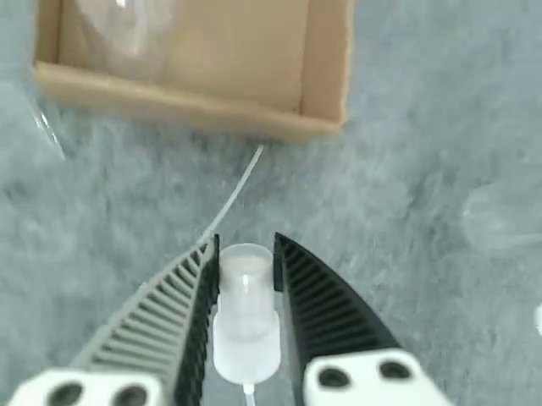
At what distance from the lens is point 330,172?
0.261 metres

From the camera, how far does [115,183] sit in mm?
225

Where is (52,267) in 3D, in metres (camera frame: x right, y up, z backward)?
(-0.123, -0.034, -0.217)

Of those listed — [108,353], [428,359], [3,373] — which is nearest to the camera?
[108,353]

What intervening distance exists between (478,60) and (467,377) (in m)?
0.244

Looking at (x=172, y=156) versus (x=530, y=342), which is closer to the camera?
(x=172, y=156)

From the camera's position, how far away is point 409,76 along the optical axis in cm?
27.6

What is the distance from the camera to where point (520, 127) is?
305 mm

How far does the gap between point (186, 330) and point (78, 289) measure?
0.524ft

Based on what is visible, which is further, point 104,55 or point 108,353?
point 104,55

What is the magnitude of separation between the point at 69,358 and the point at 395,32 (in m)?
0.298

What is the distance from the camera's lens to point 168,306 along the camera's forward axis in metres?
0.099

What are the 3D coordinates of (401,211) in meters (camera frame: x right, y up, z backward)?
(0.095, -0.003, -0.277)

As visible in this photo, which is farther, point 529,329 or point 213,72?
point 529,329

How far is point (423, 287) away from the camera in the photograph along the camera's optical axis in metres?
0.284

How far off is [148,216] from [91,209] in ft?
0.103

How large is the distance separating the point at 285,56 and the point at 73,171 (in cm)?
15.0

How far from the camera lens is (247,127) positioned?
0.736ft

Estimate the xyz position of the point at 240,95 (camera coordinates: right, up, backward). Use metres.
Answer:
(-0.019, 0.072, -0.244)

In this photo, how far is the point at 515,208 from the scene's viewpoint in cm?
30.8

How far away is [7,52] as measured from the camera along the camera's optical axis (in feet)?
0.681

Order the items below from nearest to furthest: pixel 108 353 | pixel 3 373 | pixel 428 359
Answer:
1. pixel 108 353
2. pixel 3 373
3. pixel 428 359

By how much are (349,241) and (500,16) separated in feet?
0.699
